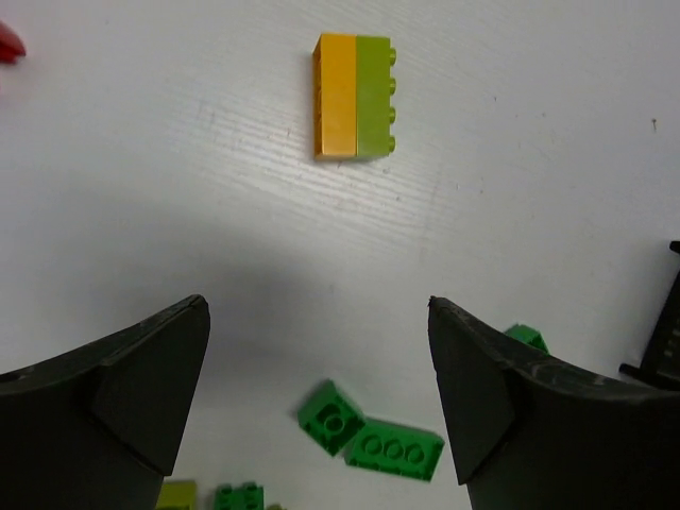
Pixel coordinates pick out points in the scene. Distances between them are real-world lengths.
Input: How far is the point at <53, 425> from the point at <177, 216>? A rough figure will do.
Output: The 3D distance between the point at <53, 425> and the point at <177, 216> comes to 193 millimetres.
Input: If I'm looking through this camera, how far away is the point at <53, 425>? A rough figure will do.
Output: The point at <53, 425> sits 68 millimetres from the camera.
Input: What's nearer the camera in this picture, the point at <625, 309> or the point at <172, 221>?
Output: Of the point at <625, 309> and the point at <172, 221>, the shallower in depth is the point at <172, 221>.
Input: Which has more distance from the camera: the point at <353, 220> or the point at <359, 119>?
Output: Seen from the camera, of the point at <359, 119> and the point at <353, 220> the further one is the point at <353, 220>.
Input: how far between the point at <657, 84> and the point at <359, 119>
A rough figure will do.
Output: Taking depth into account, the point at <657, 84> and the point at <359, 119> are 229 millimetres apart.
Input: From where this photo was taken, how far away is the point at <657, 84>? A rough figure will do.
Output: The range from the camera to the point at <657, 84> is 292 millimetres.
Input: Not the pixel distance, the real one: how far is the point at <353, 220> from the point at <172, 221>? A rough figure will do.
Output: The point at <172, 221> lies at a distance from the point at <353, 220> of about 110 millimetres.
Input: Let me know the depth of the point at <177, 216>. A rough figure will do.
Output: The point at <177, 216> has a depth from the camera of 248 millimetres.
